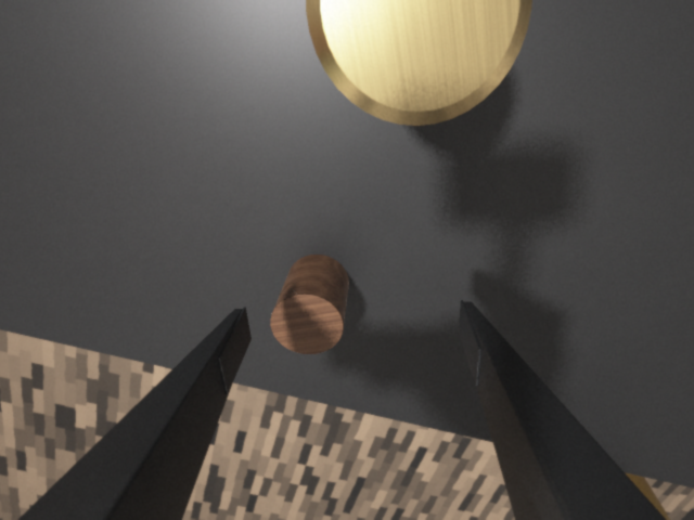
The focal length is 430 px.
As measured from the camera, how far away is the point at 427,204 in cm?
25.4

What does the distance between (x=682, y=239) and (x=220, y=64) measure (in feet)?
0.957

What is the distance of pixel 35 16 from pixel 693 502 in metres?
2.229

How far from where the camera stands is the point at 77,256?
0.287 metres

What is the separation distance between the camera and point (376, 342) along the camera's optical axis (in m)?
0.302

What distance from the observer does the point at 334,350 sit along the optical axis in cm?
30.8

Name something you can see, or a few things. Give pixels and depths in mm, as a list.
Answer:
- cylinder [311, 306]: 233 mm
- can [418, 52]: 100 mm

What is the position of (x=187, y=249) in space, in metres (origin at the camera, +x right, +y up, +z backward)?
(-0.099, 0.007, -0.280)

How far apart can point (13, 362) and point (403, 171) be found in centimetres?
159.5

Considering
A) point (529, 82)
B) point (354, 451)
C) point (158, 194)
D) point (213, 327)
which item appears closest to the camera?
point (529, 82)

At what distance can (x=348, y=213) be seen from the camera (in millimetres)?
261

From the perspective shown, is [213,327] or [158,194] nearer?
[158,194]

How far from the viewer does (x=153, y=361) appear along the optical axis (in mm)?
322

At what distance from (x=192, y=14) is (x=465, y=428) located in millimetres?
328

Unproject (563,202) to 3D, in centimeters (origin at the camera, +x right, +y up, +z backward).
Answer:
(13.1, 3.5, -24.7)

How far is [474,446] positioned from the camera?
4.775 feet

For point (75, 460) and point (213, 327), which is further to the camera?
point (75, 460)

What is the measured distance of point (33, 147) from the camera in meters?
0.258
